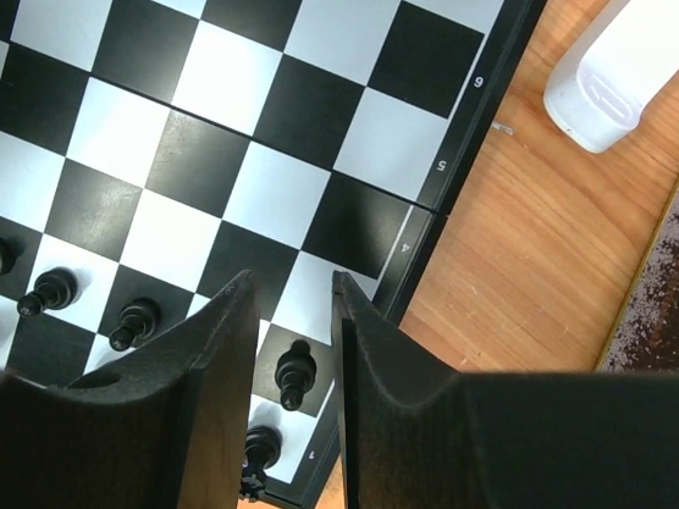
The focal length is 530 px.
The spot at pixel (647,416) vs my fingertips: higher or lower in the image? Lower
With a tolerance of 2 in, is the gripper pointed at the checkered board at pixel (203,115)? Yes
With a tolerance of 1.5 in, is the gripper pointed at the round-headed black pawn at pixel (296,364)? No
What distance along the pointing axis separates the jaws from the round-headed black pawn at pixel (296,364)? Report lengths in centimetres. About 0.5 cm
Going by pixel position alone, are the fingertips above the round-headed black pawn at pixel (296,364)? Yes
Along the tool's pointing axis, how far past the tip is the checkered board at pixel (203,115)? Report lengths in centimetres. About 6.9 cm
